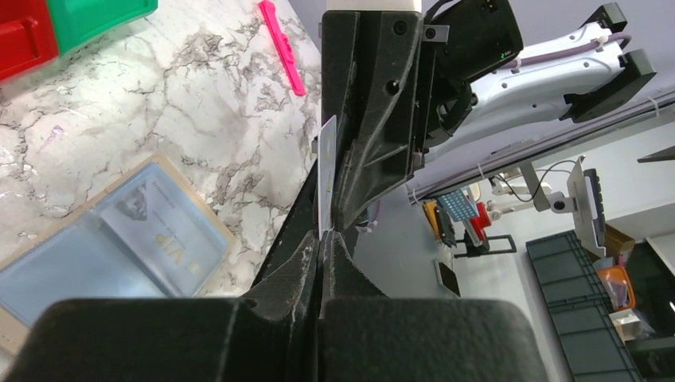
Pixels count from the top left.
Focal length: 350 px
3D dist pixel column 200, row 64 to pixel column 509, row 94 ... 13.1 inches
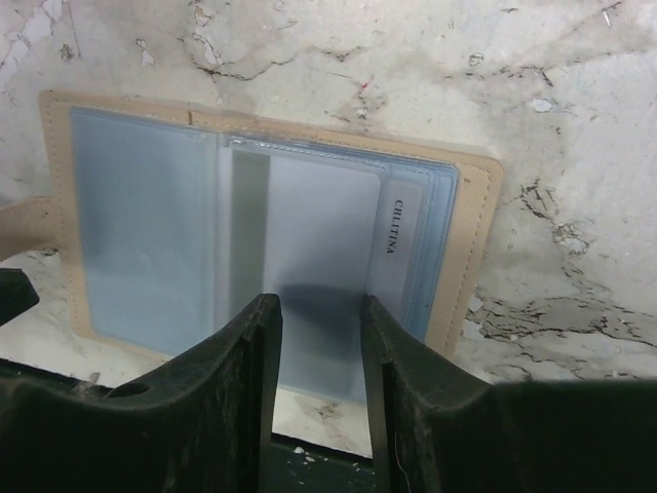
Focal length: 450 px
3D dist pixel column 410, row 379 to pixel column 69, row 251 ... 6.4 inches
